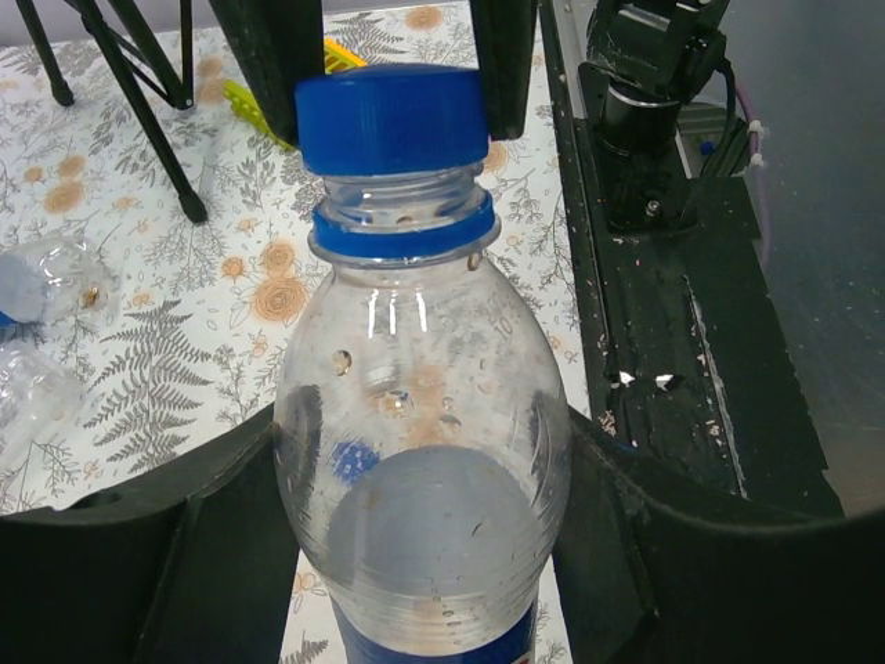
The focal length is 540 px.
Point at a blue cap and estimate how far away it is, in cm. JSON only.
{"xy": [379, 118], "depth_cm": 7.2}
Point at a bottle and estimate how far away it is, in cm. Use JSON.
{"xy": [53, 280], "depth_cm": 40.9}
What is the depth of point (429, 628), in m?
0.101
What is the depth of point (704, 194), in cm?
44.3
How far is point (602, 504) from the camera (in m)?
0.089
